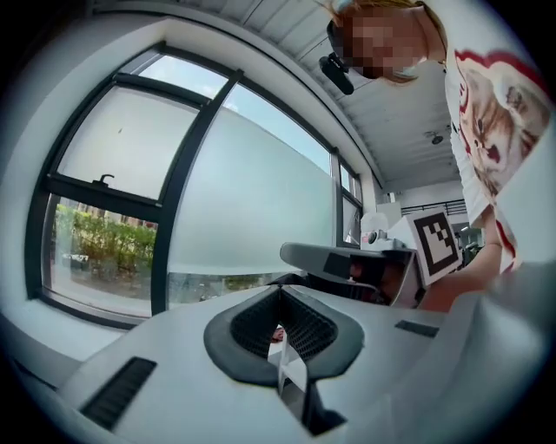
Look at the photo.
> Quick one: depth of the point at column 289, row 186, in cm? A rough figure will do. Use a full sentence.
The point at column 289, row 186 appears at a camera distance of 126 centimetres.
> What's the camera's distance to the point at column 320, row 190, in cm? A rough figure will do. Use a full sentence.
The distance from the camera to the point at column 320, row 190 is 159 centimetres.
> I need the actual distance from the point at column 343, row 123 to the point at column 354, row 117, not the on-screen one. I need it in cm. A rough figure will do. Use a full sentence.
Measured in 3D, the distance from the point at column 343, row 123 to the point at column 354, row 117 is 31 centimetres.
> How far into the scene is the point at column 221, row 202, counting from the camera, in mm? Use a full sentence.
The distance between the lens and the point at column 221, row 202 is 847 millimetres.
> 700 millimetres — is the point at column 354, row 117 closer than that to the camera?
no
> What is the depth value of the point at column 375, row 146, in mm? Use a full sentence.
The z-distance from the camera to the point at column 375, row 146 is 1987 millimetres.
